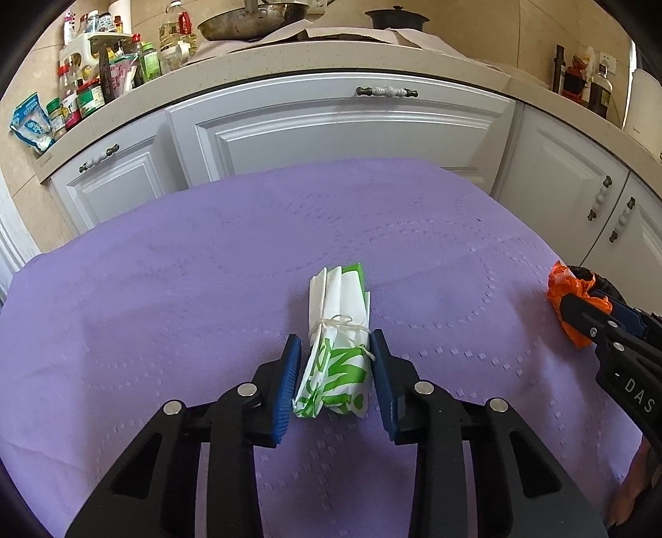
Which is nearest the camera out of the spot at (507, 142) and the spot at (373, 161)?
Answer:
the spot at (373, 161)
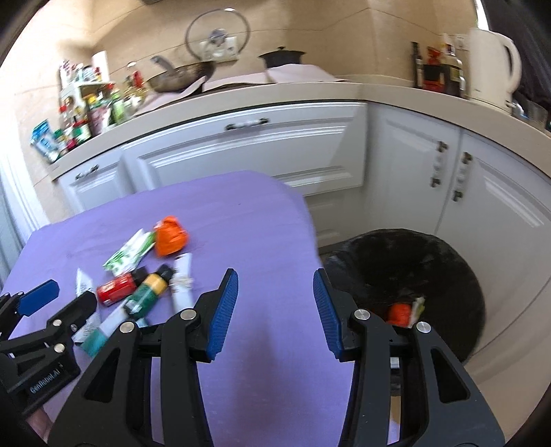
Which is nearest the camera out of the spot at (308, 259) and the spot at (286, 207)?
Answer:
the spot at (308, 259)
